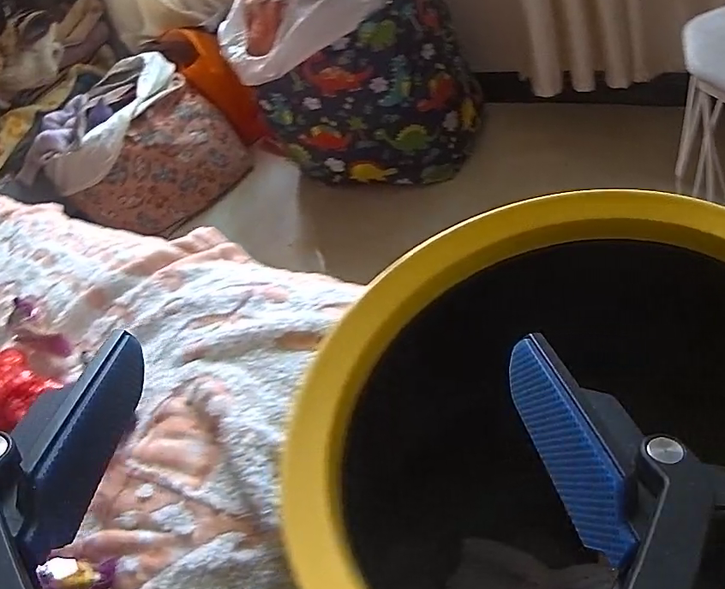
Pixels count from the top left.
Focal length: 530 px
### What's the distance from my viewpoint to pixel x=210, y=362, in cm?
30.6 cm

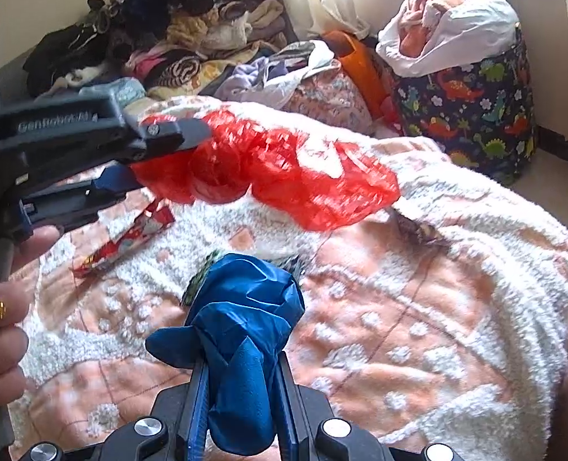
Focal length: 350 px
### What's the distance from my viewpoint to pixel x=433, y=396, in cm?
14.7 cm

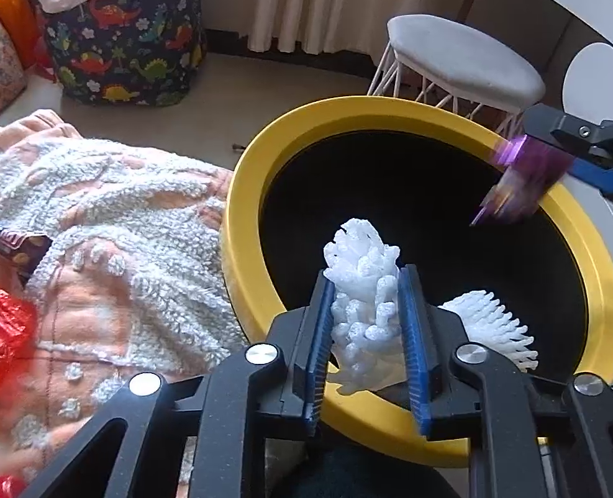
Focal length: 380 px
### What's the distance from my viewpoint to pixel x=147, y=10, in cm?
78.3 cm

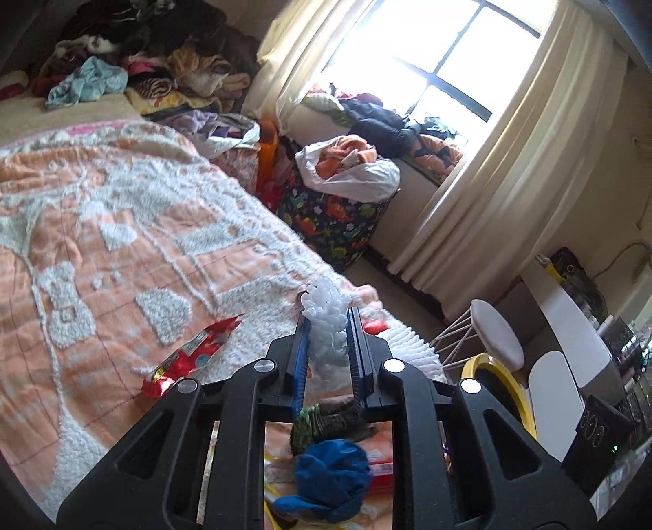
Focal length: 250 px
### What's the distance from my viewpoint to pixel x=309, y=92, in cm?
141.6 cm

